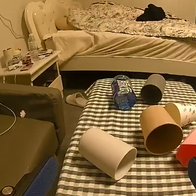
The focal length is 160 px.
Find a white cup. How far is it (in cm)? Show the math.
Location: (107, 153)
Edge pixels: (95, 166), (116, 137)
Apparent size = √((116 - 95)² + (166 - 137)²) = 36 px
Real size ≈ 6.8 cm
Distance = focal length · real size / apparent size = 160 · 6.8 / 36 = 30.2 cm
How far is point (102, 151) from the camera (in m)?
0.280
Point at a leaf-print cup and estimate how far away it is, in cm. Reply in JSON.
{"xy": [184, 112], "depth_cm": 38.2}
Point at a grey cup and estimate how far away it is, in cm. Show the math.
Location: (152, 88)
Edge pixels: (144, 83), (162, 94)
Apparent size = √((162 - 144)² + (94 - 83)²) = 21 px
Real size ≈ 6.7 cm
Distance = focal length · real size / apparent size = 160 · 6.7 / 21 = 51.0 cm
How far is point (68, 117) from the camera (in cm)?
123.9
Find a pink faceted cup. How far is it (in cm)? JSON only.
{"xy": [194, 145], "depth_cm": 28.7}
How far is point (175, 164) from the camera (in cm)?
32.6
